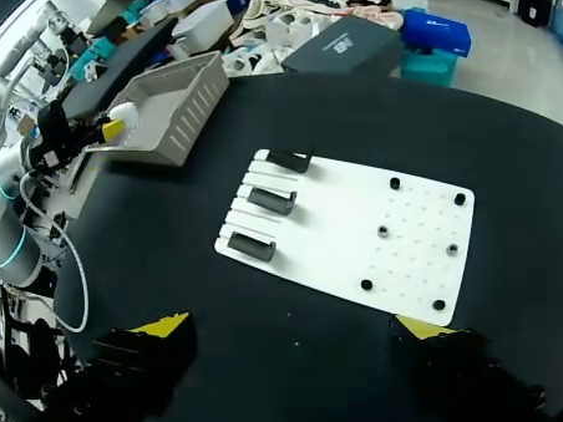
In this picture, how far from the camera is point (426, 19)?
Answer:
853 mm.
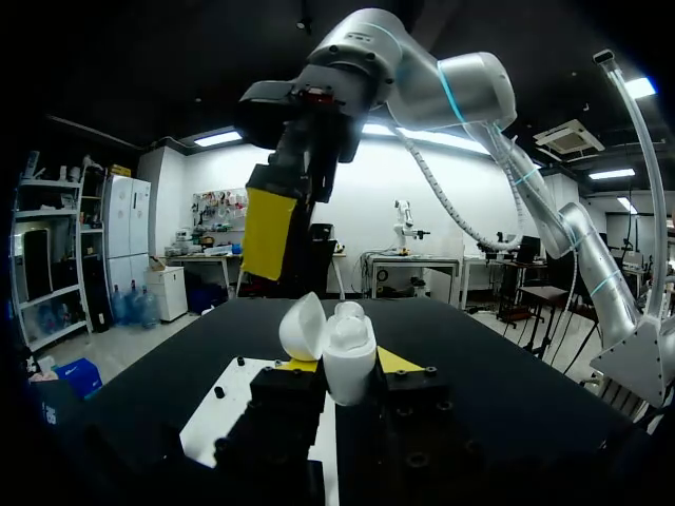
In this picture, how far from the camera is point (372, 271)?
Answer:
2335 mm.
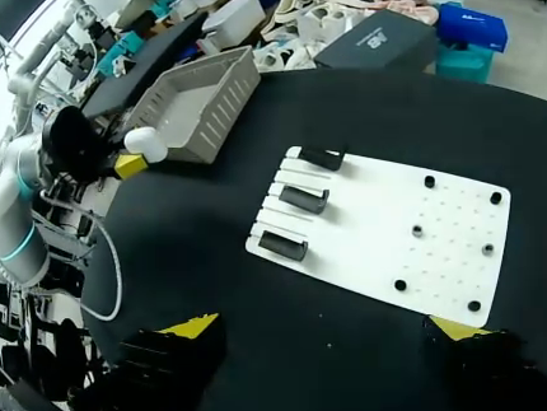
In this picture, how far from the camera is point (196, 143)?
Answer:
421 mm.
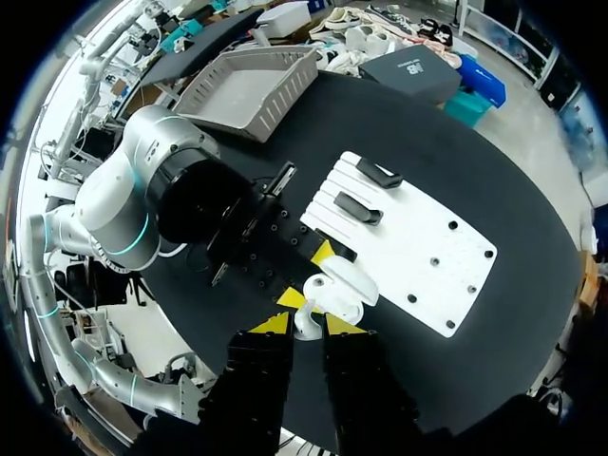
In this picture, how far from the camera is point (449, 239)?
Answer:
236 mm.
